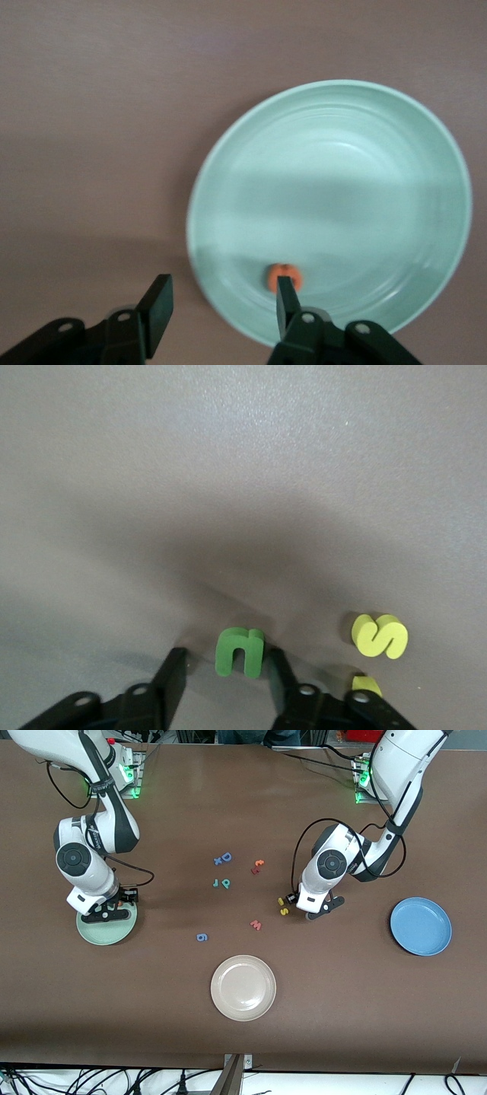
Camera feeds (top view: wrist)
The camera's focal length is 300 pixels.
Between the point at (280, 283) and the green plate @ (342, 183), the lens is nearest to the point at (280, 283).
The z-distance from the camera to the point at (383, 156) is 214 millimetres.
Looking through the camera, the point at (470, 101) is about 217 millimetres away.
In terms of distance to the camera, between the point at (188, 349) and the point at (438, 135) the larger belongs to the point at (188, 349).
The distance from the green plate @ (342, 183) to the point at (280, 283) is 104 millimetres.
